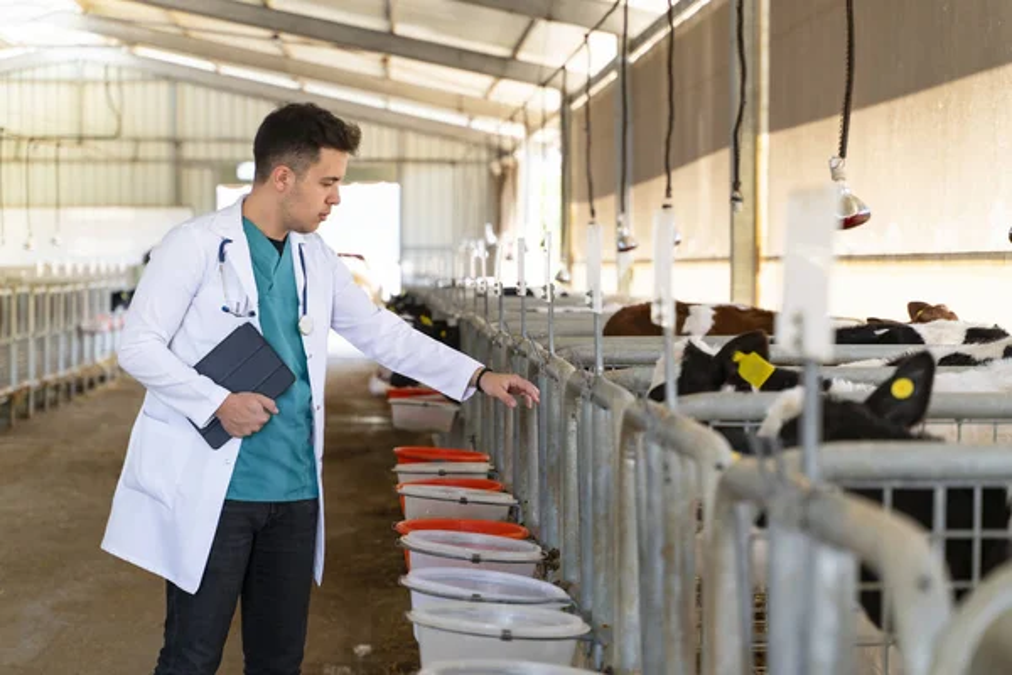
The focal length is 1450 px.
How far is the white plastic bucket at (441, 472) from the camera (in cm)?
523.8
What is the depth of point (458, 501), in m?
4.586
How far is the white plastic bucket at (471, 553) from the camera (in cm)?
386.5
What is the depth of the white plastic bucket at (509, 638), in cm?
301.8
